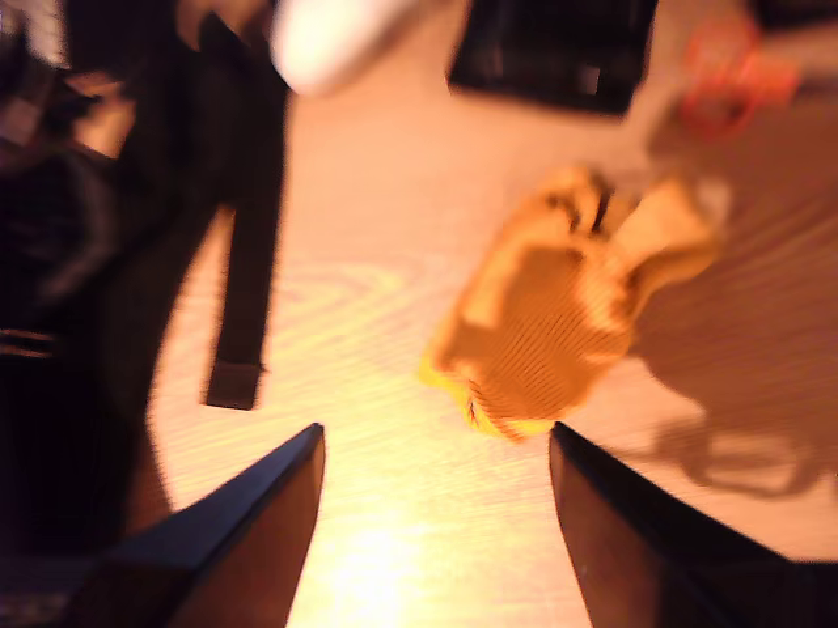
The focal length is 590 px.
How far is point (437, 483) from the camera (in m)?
0.269
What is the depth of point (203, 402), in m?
0.294
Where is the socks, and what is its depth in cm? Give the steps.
Pixel: (563, 314)
Opposite edges: (502, 229), (629, 348)
Apparent span = √((629 - 502)² + (348 - 229)²) = 174 px
Actual span ≈ 7.2 cm
Distance = focal length · actual span / apparent span = 590 · 7.2 / 174 = 24.4 cm
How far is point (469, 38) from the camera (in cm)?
28.1
